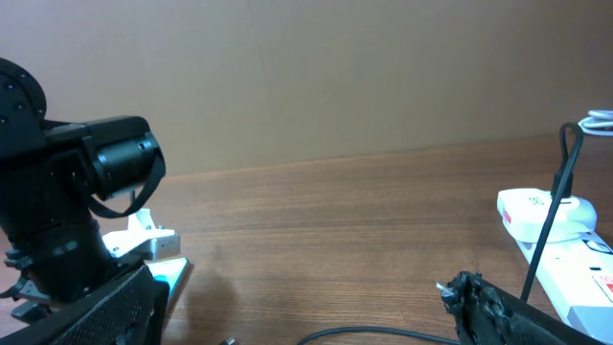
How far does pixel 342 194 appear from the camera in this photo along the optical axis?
0.500 m

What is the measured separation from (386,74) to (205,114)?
371mm

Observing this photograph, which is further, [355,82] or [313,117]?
[313,117]

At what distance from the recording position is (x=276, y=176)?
61.2 cm

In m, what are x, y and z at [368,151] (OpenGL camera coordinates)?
(0.129, 0.039, -0.621)

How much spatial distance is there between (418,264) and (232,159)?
47.1 cm

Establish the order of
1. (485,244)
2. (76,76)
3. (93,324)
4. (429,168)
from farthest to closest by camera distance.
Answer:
(76,76) > (429,168) > (485,244) > (93,324)

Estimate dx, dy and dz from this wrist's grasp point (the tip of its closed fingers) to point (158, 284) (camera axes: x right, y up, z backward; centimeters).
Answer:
(-13.1, -6.7, -18.5)

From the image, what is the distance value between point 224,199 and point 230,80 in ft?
0.763

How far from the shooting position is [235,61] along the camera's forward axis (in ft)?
1.933

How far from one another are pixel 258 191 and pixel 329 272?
10.20 inches

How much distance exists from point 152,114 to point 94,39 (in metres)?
0.178

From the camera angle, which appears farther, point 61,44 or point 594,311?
point 61,44

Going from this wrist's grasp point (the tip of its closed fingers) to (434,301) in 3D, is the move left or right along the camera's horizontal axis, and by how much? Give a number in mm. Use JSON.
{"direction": "right", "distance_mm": 123}

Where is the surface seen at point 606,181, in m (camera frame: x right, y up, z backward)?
(0.387, -0.013, -0.393)

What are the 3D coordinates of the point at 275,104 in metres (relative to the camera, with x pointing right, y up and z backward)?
(-0.056, 0.131, -0.613)

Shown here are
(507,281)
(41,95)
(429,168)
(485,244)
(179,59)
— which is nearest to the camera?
(41,95)

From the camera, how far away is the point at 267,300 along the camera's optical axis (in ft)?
1.088

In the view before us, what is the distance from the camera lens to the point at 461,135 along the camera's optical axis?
0.573 m

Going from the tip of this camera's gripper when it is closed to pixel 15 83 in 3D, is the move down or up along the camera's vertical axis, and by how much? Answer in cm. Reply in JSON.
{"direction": "up", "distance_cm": 9.4}

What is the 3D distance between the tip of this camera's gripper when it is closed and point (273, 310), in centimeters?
25.0

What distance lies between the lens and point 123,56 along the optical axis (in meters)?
0.626

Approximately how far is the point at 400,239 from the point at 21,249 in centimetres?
36.3

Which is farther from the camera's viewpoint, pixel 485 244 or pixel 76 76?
pixel 76 76

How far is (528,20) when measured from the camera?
1.547ft

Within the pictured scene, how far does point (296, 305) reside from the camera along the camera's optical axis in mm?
319

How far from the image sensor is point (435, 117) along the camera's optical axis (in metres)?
0.566
